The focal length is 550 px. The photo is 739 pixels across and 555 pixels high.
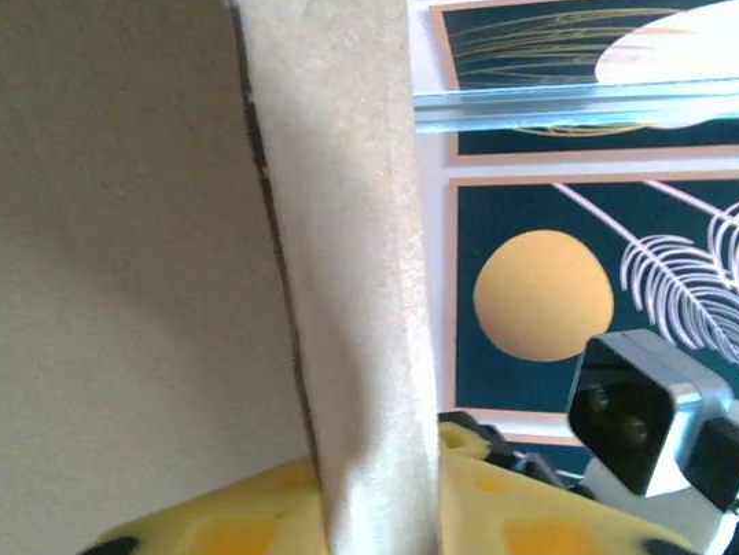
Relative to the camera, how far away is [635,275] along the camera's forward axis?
70.1cm

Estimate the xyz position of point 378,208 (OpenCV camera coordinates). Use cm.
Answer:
(0.1, -0.9, 6.9)

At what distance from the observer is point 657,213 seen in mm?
697

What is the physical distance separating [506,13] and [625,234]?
0.342m

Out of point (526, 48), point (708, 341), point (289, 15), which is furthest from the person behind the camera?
point (708, 341)

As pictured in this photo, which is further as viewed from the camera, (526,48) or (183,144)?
(526,48)

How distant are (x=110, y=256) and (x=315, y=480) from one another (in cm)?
8.0

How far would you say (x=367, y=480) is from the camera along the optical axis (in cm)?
7.7

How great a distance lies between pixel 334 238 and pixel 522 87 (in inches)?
27.75

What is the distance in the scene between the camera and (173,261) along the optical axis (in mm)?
127

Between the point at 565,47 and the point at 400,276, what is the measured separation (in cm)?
60.4

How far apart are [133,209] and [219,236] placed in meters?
0.020

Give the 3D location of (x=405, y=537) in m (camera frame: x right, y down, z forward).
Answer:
(0.005, 0.038, 0.079)

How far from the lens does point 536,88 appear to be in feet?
2.294

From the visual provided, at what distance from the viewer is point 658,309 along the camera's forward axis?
69.3 centimetres

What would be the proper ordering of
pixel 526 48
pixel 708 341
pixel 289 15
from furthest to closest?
pixel 708 341, pixel 526 48, pixel 289 15

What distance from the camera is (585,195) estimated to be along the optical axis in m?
0.718

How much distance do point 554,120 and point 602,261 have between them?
19.9 centimetres

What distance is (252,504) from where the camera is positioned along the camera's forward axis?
0.240 ft

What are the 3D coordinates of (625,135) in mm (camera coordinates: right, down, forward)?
(338, -188, 708)

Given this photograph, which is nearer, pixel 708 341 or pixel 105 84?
pixel 105 84

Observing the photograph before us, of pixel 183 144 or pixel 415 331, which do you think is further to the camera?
pixel 183 144

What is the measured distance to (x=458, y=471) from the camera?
0.271 feet
